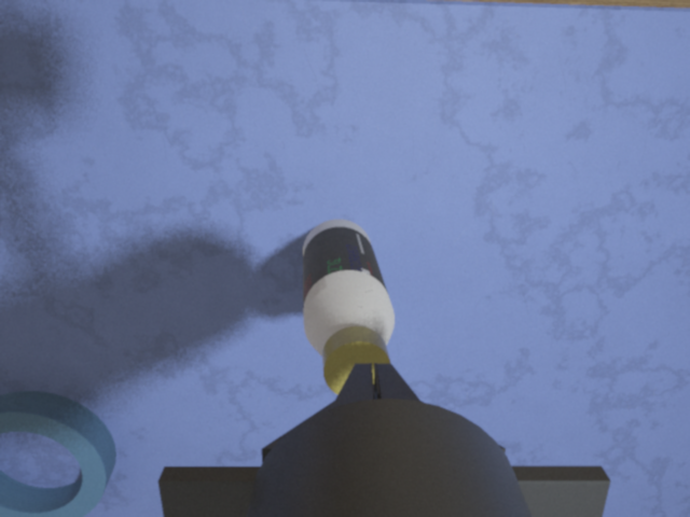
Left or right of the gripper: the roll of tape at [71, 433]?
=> left
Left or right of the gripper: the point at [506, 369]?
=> right
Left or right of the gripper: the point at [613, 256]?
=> right
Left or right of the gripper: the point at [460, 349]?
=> right
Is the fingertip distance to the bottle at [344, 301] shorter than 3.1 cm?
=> No
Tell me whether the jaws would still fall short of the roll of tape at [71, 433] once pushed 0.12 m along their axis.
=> Yes
